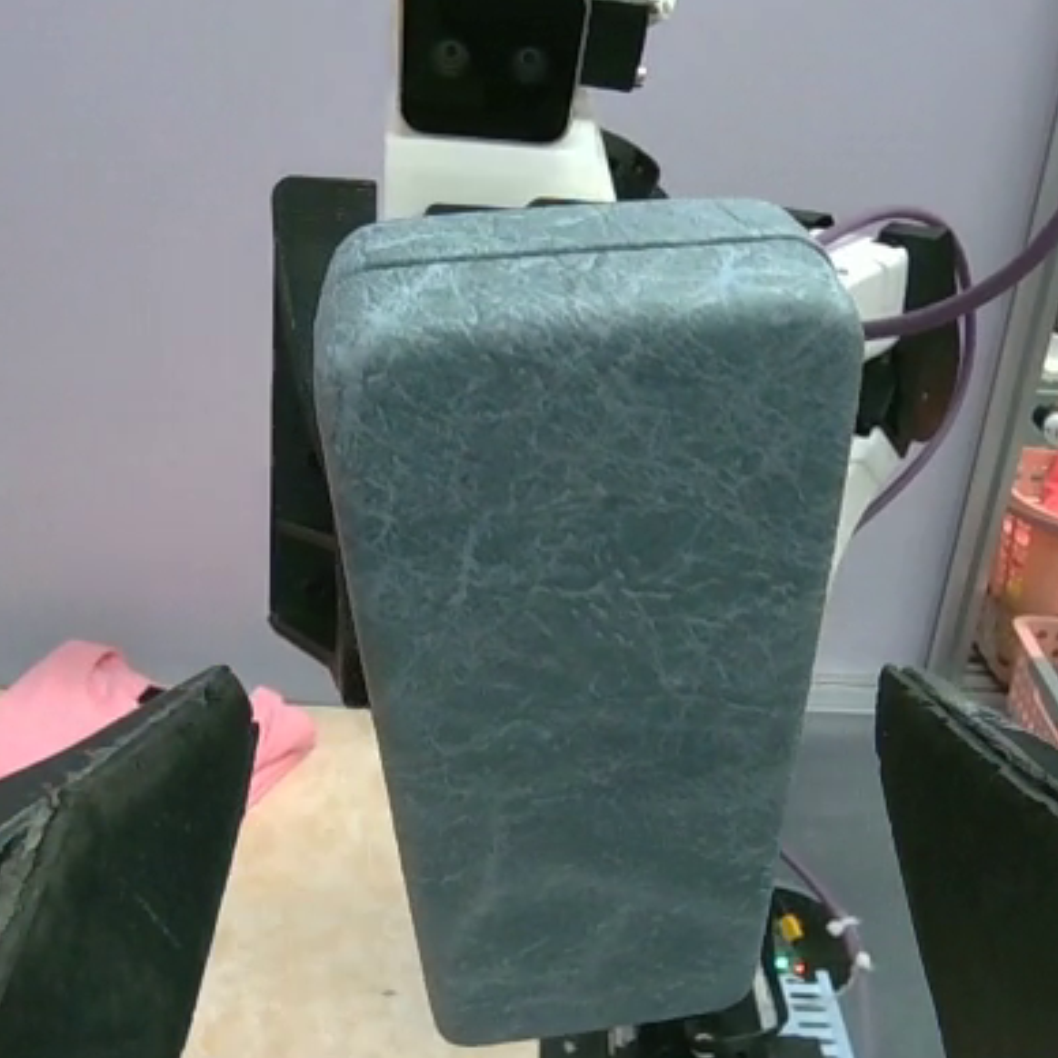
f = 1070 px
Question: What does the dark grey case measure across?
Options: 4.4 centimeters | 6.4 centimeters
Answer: 6.4 centimeters

